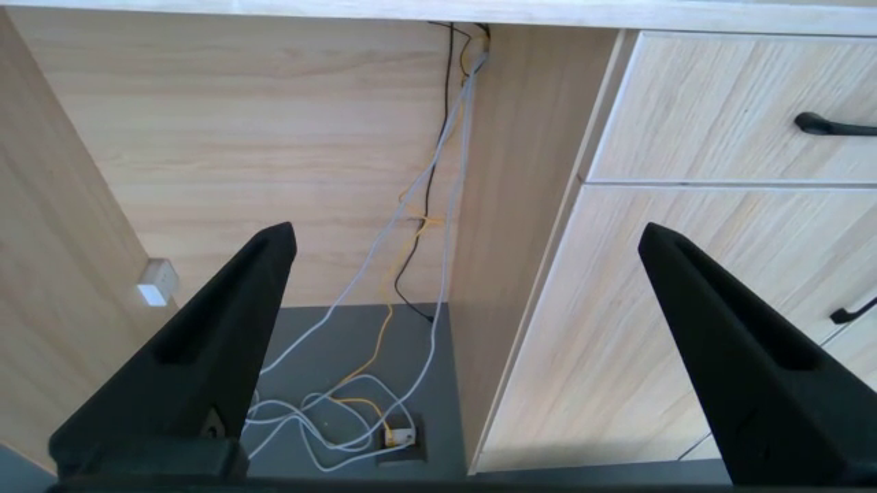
Q: From the camera's own point of view, is the drawer handle toward its left or right?
A: right
Q: Would the drawer handle be cut away before the middle if you cropped the photo bit by bit from its left side?
A: no
